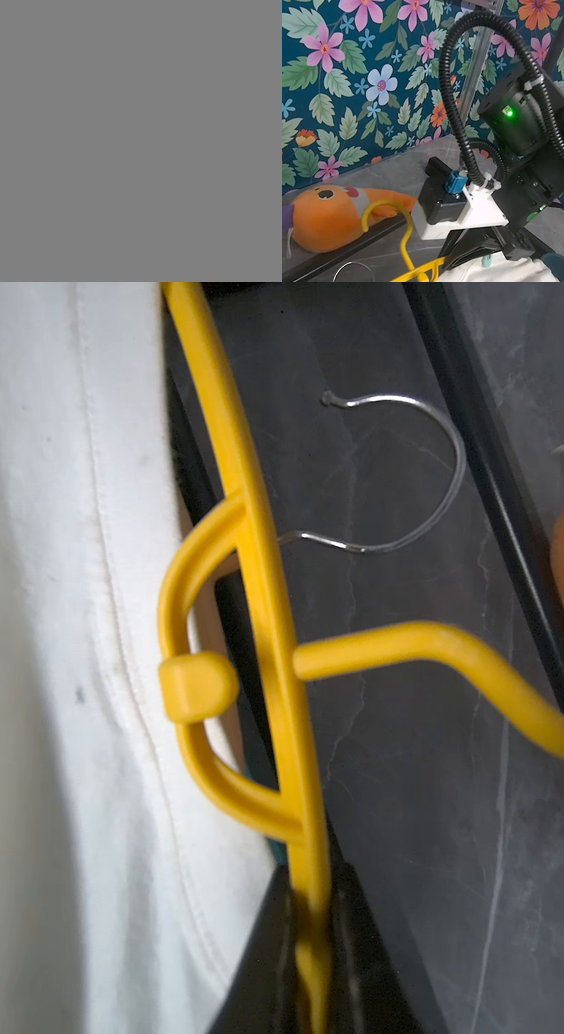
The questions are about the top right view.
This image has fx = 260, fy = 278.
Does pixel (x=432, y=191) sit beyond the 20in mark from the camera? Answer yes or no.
No
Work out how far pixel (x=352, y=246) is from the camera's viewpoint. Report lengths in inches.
Approximately 18.8in.
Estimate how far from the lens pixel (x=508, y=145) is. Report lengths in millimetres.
About 232mm.
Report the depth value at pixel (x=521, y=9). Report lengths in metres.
Roughly 0.738m from the viewpoint.
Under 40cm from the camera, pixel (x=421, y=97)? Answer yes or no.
No
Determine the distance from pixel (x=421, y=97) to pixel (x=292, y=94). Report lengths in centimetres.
roughly 33.2cm
